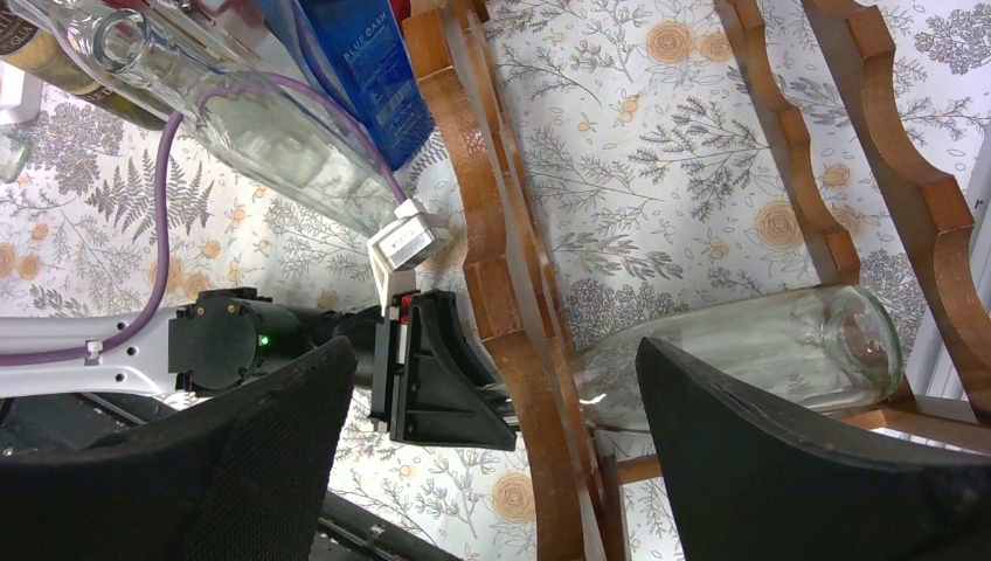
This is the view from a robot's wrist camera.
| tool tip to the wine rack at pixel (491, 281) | 2.6 cm |
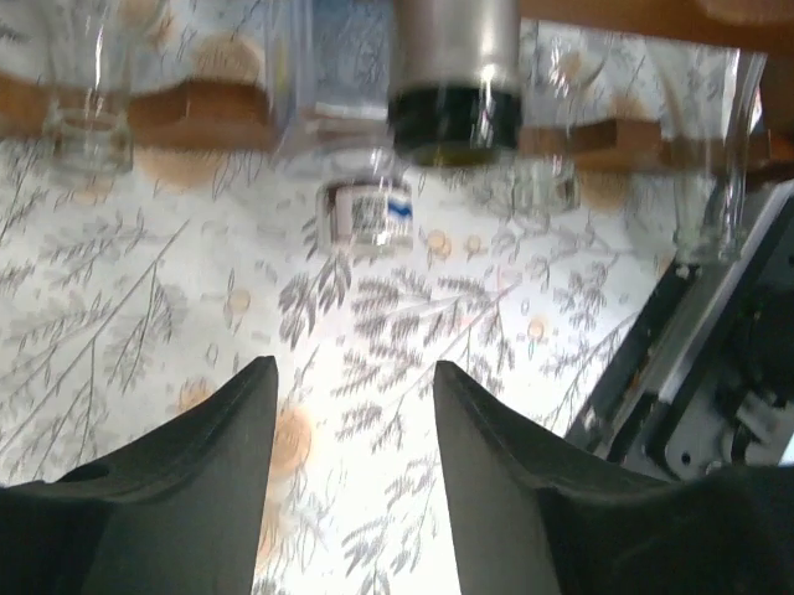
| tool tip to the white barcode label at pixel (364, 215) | 5.4 cm |
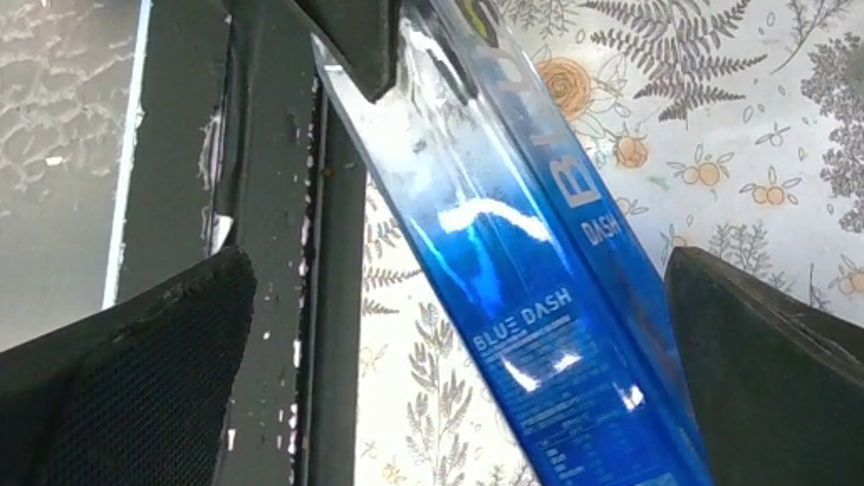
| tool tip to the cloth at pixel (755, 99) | 31.3 cm |
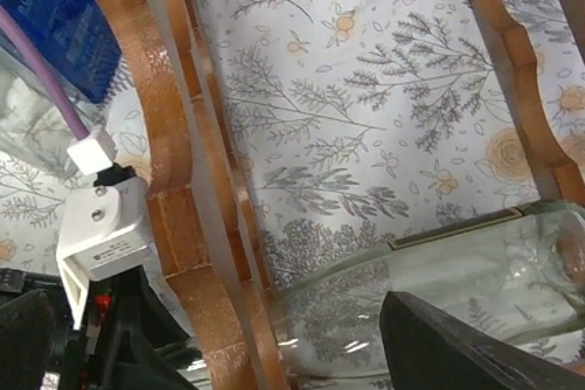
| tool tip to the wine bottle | 24.9 cm |
